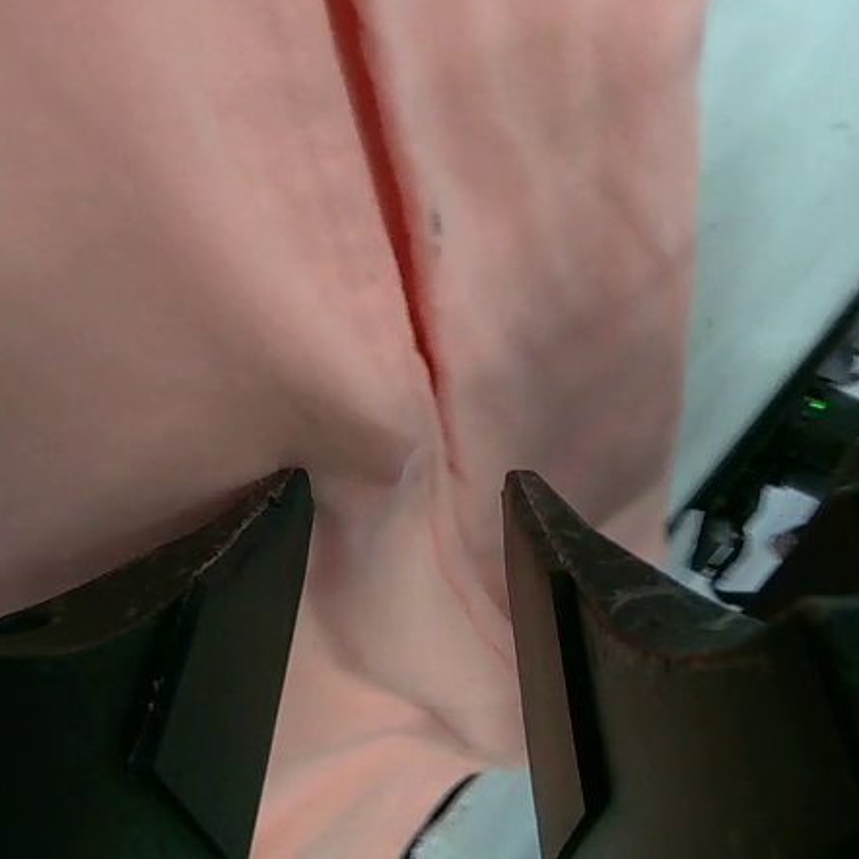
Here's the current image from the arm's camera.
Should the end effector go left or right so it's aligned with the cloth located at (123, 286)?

left

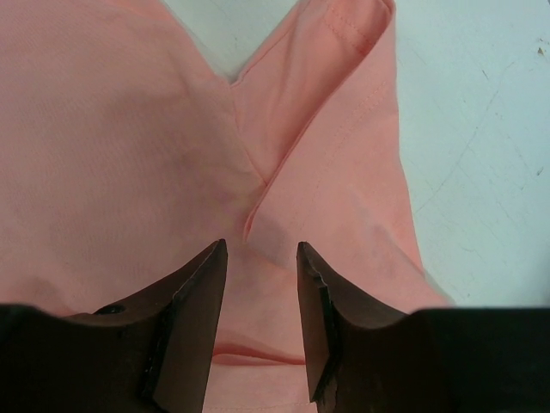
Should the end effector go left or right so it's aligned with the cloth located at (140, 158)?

left

